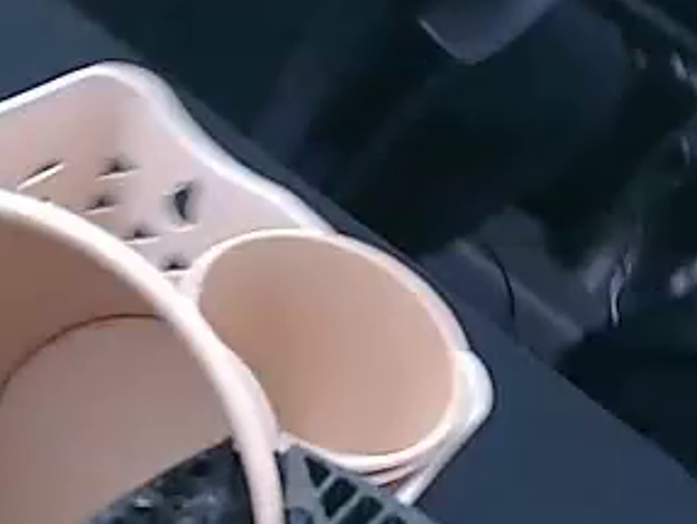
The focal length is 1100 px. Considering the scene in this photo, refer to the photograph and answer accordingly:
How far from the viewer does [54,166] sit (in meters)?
0.329

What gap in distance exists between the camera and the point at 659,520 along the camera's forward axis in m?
0.494

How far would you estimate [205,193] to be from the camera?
0.331m

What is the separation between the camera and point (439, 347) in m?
0.283

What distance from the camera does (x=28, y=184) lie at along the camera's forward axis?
1.065 ft

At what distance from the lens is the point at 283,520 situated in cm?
12.2

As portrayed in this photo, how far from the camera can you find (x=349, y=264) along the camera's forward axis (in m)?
0.296

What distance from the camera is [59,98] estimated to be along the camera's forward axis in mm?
316
